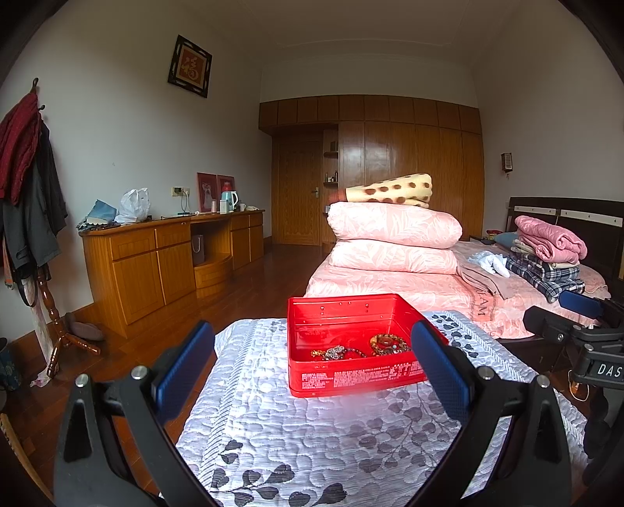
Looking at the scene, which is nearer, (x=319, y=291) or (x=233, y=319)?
(x=319, y=291)

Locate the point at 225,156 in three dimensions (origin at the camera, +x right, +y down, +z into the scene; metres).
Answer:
(-1.170, -1.329, 2.845)

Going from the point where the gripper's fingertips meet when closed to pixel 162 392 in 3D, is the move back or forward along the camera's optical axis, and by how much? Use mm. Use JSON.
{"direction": "back", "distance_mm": 73}

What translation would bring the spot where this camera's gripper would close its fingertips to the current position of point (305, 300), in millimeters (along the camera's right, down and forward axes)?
(-18, 61, 382)

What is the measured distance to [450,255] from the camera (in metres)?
1.05

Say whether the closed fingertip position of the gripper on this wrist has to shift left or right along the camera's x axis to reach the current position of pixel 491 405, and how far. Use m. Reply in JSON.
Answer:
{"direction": "right", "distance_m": 0.053}

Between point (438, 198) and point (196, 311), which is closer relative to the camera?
point (196, 311)

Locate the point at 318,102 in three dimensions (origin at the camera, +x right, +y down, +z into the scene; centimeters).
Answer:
(7.6, -247.8, 329.9)

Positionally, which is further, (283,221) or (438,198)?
(283,221)

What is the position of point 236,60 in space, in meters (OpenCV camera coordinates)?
(-1.154, -2.924, 2.557)

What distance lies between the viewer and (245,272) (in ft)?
8.67

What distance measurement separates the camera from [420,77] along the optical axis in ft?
9.24

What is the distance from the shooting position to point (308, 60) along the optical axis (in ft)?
10.31

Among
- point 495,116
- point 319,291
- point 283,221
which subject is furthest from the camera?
point 283,221

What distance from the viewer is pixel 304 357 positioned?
0.40 metres

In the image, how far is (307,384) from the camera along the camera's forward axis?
0.977ft

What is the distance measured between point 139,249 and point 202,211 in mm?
1356

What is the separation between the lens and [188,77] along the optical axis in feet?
5.93

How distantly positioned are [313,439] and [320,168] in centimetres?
410.5

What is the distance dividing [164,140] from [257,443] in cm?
247.6

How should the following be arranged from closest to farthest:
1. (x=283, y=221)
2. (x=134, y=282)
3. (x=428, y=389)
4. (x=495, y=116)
1. (x=428, y=389)
2. (x=134, y=282)
3. (x=495, y=116)
4. (x=283, y=221)

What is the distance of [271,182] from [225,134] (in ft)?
5.24

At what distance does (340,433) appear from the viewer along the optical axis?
0.779ft

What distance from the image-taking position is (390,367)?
0.30 meters

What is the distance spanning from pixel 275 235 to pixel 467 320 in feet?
13.45

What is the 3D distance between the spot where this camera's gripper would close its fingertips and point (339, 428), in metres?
0.22

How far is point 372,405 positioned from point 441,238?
93.9 cm
